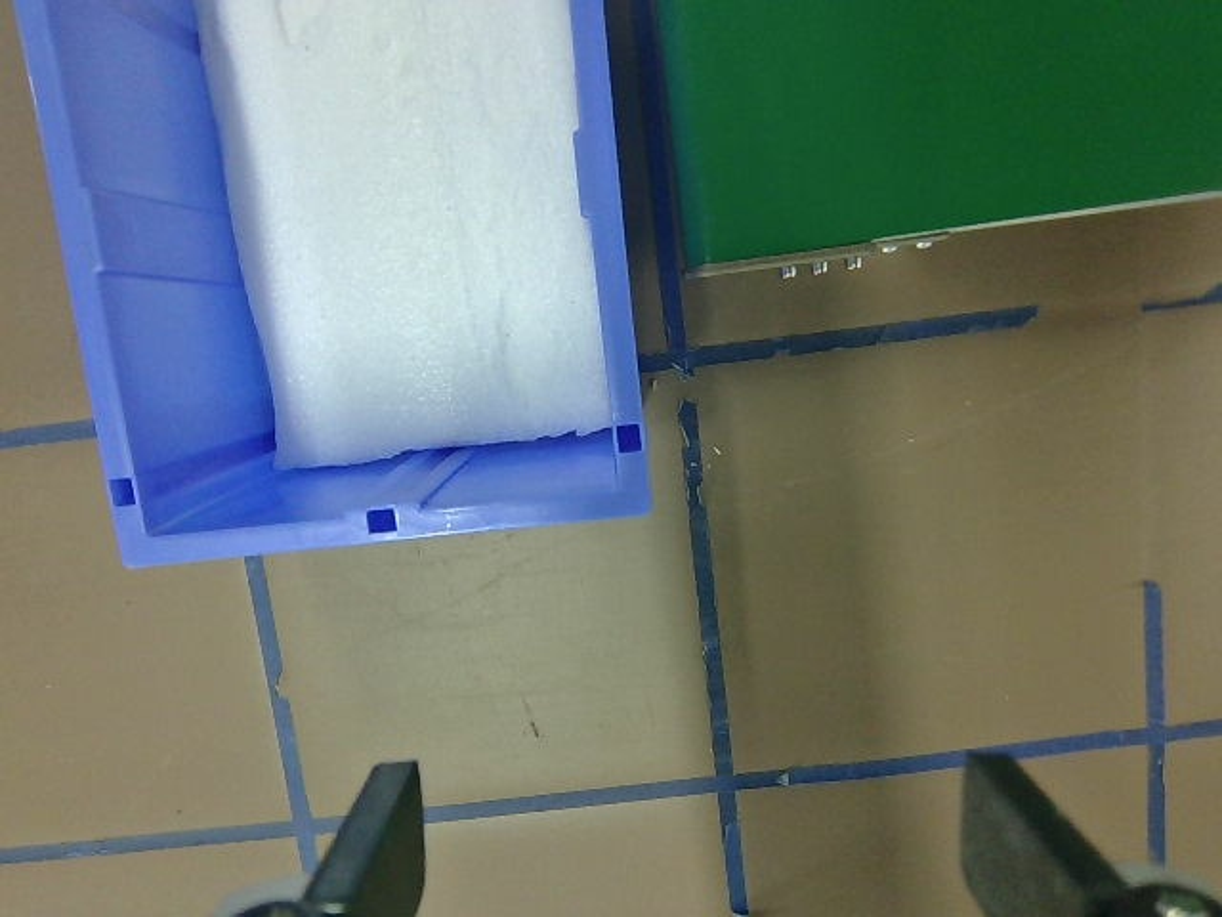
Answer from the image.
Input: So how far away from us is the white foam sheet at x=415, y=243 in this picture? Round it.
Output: 0.40 metres.
